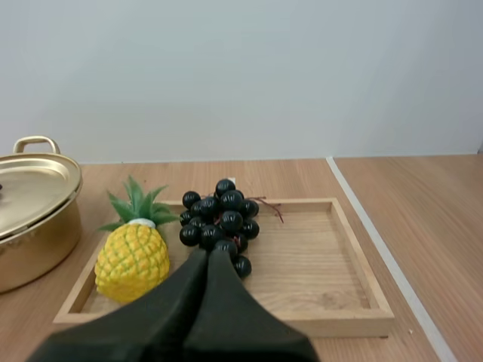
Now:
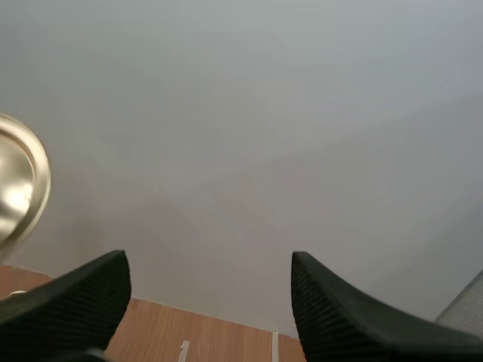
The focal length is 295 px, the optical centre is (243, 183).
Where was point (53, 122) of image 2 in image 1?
out of view
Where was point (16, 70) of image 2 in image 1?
out of view
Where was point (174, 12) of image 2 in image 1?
out of view
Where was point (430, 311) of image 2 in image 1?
out of view
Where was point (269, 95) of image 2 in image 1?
out of view
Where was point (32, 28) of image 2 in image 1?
out of view
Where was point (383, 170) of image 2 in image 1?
out of view
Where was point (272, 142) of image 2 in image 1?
out of view
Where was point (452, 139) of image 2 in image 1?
out of view
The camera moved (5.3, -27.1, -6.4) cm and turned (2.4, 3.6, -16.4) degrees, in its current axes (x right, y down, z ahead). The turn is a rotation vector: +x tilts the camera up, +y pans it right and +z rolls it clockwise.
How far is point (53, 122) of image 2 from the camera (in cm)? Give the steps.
Match in image 1: out of view, so can't triangulate
Estimated depth ≈ 38.6 cm
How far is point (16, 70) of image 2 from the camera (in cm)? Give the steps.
Match in image 1: out of view, so can't triangulate
Estimated depth ≈ 35.6 cm
